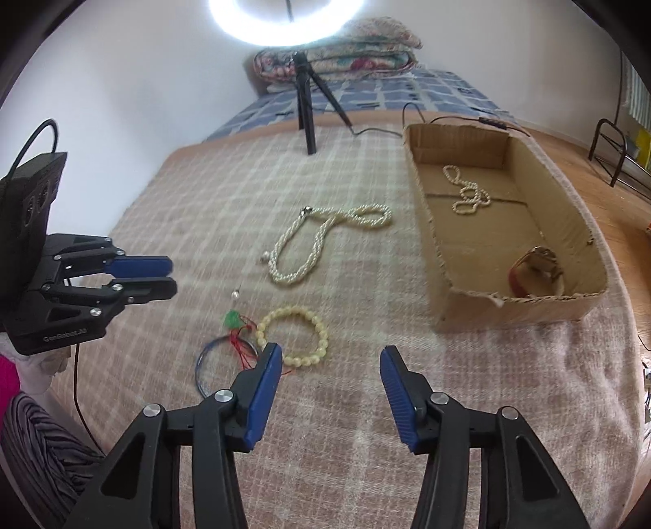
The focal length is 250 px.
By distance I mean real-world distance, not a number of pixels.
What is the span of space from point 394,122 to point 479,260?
15.02 inches

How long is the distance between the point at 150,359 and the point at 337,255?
0.242 meters

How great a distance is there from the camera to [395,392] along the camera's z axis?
0.091 meters

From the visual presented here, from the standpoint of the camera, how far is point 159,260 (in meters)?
0.170

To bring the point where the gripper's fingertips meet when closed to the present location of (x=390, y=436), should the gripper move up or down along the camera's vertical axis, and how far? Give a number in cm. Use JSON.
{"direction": "down", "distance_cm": 7.3}

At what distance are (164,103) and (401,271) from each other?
83.3cm

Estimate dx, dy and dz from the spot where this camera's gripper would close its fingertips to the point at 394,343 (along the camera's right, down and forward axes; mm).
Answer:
(51, 11, 60)

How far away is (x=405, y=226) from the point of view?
0.833ft

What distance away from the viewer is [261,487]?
14.1cm

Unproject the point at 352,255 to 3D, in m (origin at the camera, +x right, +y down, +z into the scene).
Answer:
(0.024, -0.028, 0.245)

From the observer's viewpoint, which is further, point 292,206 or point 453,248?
point 292,206

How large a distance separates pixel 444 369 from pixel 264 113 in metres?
0.906

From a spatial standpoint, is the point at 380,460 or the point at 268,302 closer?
the point at 380,460

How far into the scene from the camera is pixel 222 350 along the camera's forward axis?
215 millimetres

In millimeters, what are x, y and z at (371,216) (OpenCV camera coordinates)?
(49, -76, 274)

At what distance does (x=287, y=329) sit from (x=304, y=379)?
0.048 m

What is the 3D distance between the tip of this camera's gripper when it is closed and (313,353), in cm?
7.4

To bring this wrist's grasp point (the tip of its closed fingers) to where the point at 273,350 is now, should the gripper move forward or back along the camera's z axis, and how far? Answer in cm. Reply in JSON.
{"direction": "back", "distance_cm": 1.9}

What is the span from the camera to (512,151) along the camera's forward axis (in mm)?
244

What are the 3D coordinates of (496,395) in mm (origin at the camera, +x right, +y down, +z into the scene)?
(129, 85, 146)

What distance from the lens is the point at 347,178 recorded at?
0.326 metres

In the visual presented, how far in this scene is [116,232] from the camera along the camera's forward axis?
41.7cm

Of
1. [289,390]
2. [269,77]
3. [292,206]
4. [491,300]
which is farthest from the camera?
[269,77]

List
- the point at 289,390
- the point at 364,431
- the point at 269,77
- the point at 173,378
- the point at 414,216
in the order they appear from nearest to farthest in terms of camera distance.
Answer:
the point at 364,431
the point at 289,390
the point at 173,378
the point at 414,216
the point at 269,77

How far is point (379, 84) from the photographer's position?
747 mm

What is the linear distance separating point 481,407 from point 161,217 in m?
0.540

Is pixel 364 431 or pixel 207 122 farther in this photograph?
pixel 207 122
